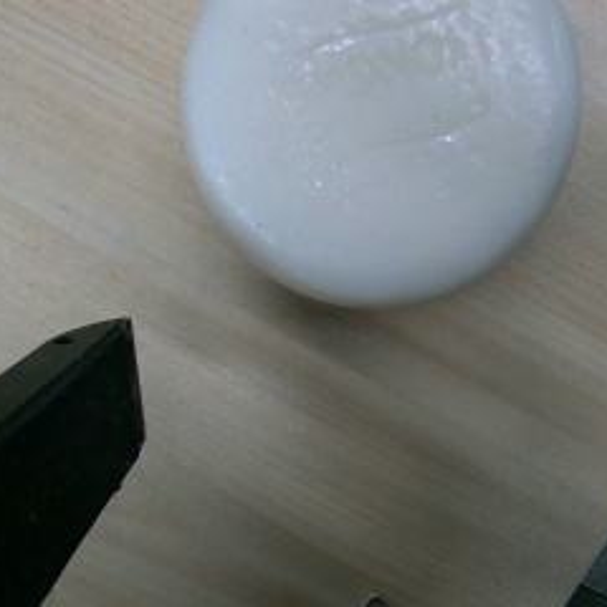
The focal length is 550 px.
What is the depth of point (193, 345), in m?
0.125
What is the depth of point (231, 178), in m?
0.085
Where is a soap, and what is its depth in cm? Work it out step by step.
Location: (380, 112)
Opposite edges: (188, 154), (572, 154)
Size in the image = 572 − 188 = 384 px
True size ≈ 6.0 cm
Depth = focal length × true size ÷ size in the image = 550 × 6.0 ÷ 384 = 8.6 cm
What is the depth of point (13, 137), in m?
0.122
